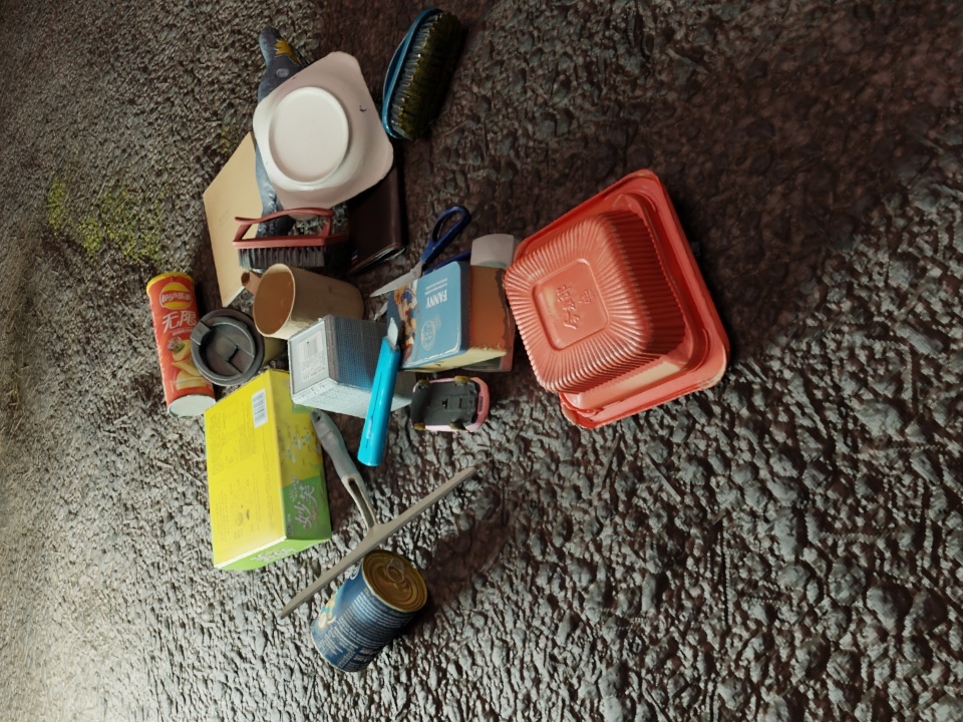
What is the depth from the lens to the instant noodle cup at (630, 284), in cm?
75.8
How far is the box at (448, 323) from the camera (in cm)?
88.2
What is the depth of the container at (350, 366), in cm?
99.0
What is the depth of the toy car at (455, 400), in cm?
91.8
